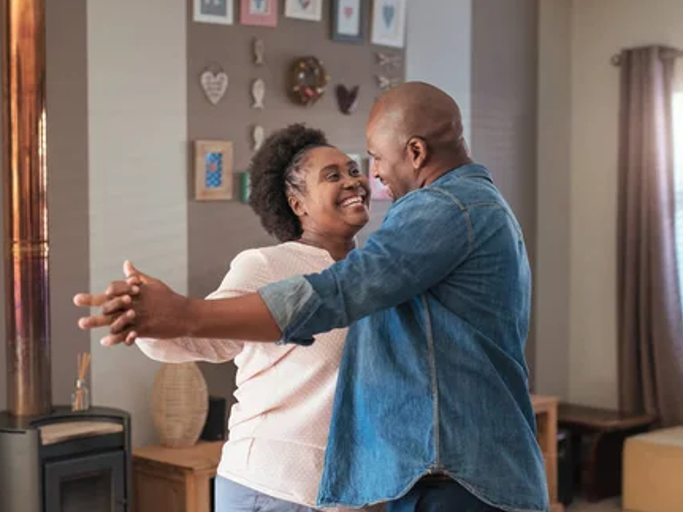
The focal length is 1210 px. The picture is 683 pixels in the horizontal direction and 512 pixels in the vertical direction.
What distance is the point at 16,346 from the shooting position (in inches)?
150

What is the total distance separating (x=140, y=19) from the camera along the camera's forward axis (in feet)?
15.1

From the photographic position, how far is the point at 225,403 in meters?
4.82

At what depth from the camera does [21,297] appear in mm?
3779

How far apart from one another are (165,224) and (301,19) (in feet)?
3.75

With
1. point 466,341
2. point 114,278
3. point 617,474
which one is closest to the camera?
point 466,341

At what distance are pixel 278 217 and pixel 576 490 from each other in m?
4.22

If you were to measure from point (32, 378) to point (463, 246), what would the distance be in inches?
95.2

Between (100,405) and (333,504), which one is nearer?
(333,504)

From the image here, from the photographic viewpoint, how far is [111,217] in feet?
14.8

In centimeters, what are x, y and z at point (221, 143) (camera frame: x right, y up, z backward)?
(-49, 45, -488)

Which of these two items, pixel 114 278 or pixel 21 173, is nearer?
pixel 21 173

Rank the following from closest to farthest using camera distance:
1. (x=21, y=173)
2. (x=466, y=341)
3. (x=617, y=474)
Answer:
1. (x=466, y=341)
2. (x=21, y=173)
3. (x=617, y=474)

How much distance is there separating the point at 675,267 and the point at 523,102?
1.18 m

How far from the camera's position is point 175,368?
14.8ft

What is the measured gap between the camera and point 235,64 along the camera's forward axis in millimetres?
4971

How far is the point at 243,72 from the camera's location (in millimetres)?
5002

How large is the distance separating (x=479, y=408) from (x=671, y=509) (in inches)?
167

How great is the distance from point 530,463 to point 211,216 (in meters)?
3.21

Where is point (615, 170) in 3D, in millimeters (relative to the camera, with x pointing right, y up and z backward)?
(1471, 459, -6464)

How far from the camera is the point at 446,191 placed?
1777 mm

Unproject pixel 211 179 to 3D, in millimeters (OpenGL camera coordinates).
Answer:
(-523, 306, -4870)
